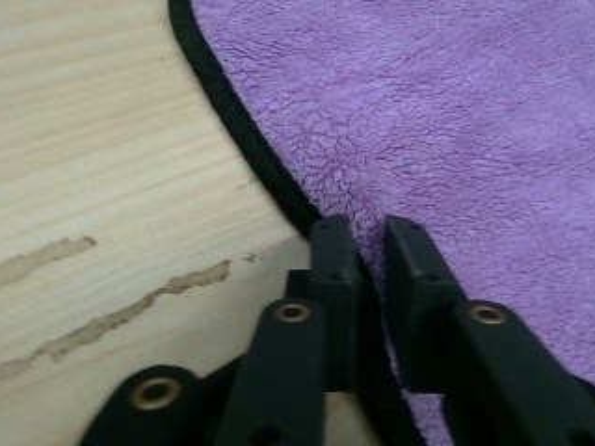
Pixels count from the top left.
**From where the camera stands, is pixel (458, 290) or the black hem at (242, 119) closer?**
Pixel (458, 290).

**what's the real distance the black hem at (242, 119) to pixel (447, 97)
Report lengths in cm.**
7.6 centimeters.

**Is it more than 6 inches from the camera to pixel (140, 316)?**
Nope.

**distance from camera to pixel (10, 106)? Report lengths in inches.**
5.3 inches.

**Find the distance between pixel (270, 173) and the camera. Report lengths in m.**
0.128 meters.

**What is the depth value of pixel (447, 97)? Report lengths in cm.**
14.7 centimeters.

